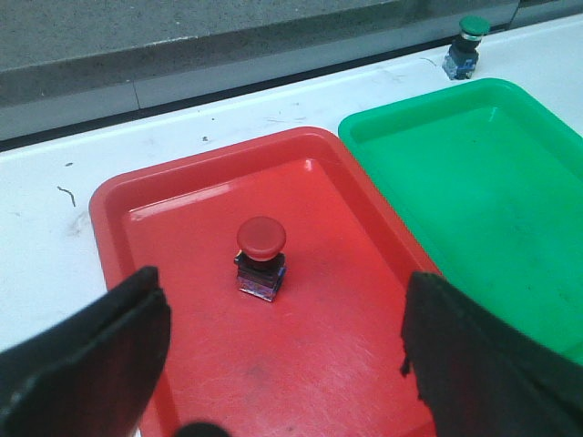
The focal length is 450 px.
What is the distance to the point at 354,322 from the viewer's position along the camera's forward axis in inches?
14.97

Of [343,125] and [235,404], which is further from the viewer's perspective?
[343,125]

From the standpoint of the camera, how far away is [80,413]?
72mm

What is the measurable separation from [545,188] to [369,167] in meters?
0.201

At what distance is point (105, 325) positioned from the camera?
0.080 m

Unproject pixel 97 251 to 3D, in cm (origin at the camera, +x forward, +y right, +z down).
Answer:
(41.4, -18.0, 4.9)

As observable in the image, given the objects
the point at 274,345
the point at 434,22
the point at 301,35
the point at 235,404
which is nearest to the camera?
the point at 235,404

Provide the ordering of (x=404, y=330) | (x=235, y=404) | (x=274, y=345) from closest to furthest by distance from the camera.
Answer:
(x=404, y=330) → (x=235, y=404) → (x=274, y=345)

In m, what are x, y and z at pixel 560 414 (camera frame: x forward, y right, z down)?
(0.063, 0.038, 0.031)

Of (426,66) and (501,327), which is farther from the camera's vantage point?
(426,66)

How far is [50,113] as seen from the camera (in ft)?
1.598

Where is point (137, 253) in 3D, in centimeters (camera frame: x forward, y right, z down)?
(41.3, -14.3, 5.1)

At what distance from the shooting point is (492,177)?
1.648 ft

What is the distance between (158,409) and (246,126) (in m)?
0.325

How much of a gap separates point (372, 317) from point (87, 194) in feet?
0.999

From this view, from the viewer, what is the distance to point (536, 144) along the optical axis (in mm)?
541

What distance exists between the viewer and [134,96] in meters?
0.516

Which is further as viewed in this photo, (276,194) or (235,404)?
(276,194)

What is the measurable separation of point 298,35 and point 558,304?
39.6 centimetres

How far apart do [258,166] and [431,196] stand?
0.619ft

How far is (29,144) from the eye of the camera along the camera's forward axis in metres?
0.500

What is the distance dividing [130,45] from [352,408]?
40.0cm

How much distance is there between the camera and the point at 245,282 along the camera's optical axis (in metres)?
0.379
